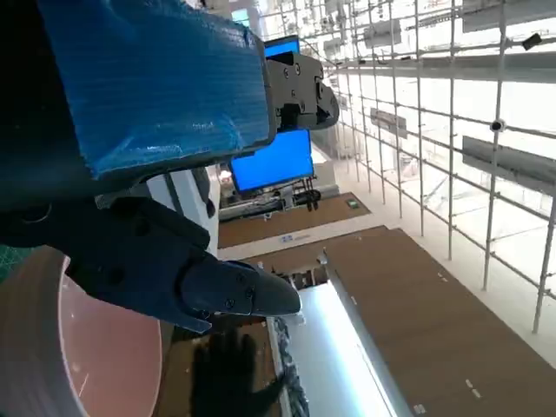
Find the distance between pixel (450, 349) and the camera. Round it.
2.5 metres from the camera.
Find the distance between pixel (203, 208) and the camera. Round it.
1.3 metres from the camera.
Find the distance between pixel (477, 323) and the camera. Round it.
2.7 metres from the camera.
Find the distance between pixel (543, 129) and the camera. Round it.
2.6 metres from the camera.
Find the distance between pixel (419, 383) and the camera. Round it.
2.3 metres from the camera.
Find the distance between pixel (470, 278) and the camera. Round it.
3.2 metres from the camera.
Estimate how far from the lens pixel (519, 147) is. Round it.
Looks like 2.8 metres.
Could you work out the distance between pixel (470, 278) and pixel (450, 349)? Round it.
That's roughly 1.0 metres.
